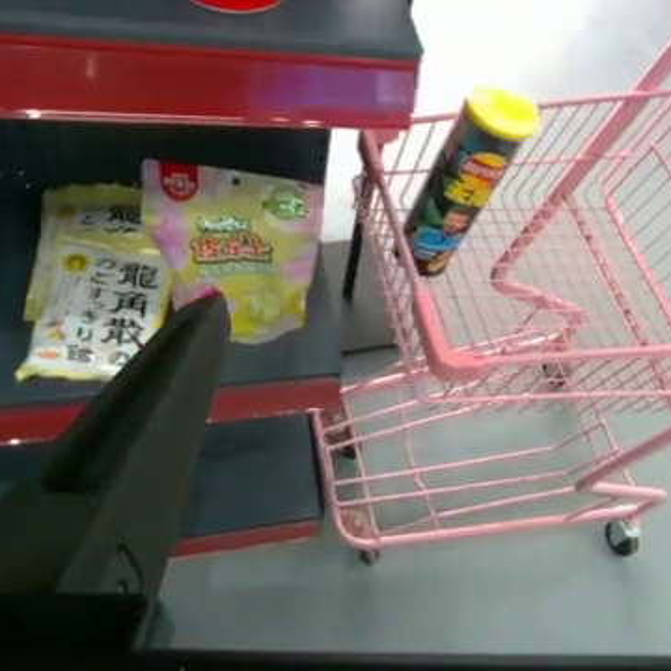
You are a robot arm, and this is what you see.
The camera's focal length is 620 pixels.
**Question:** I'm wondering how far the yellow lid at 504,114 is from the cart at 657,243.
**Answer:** 134.4 cm.

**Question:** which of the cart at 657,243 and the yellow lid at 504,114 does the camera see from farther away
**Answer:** The cart.

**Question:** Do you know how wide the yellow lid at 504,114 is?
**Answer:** 6.2 cm.

